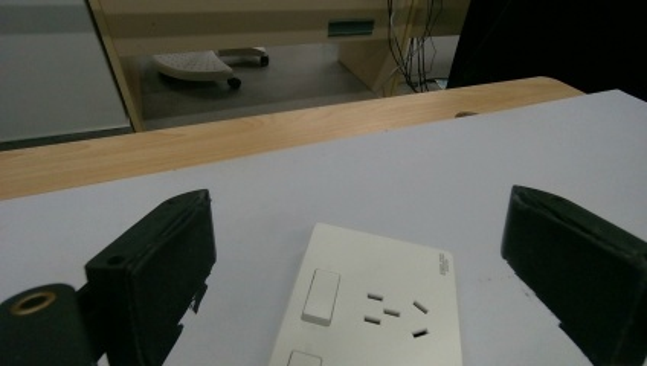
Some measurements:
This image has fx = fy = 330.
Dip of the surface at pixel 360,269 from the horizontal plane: 0 deg
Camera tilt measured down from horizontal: 41 deg
